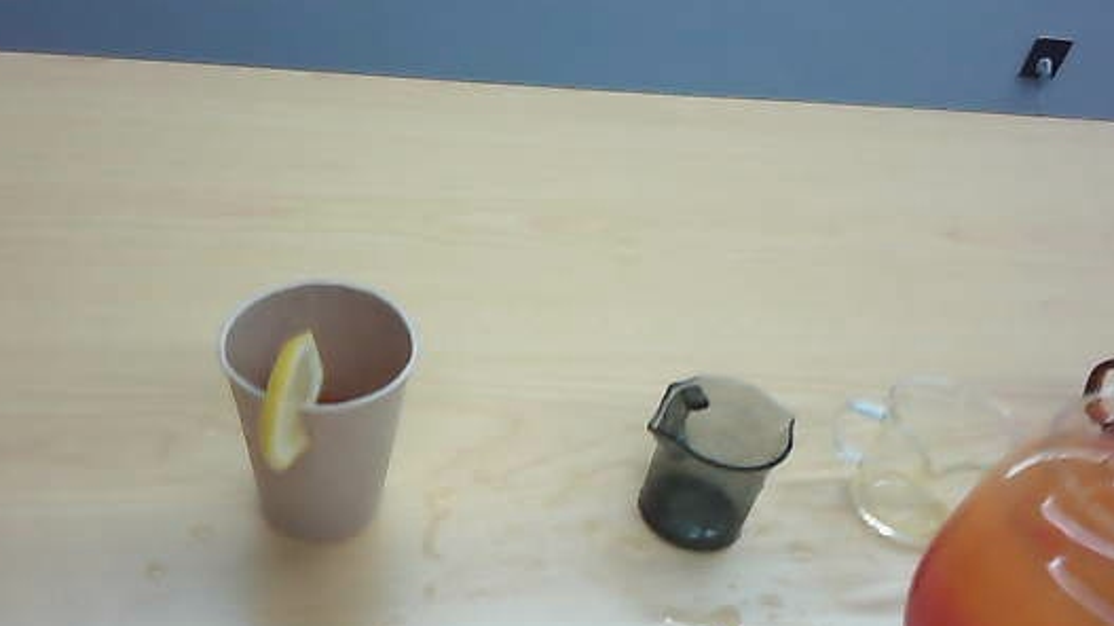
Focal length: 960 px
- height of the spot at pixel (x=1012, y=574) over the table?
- About 17.5 centimeters.
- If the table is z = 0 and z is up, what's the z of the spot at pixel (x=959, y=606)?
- About 15.6 centimeters.
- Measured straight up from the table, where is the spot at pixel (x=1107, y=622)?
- About 18.3 centimeters.
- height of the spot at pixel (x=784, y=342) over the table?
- About 0.0 centimeters.
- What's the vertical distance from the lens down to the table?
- About 33.6 centimeters.
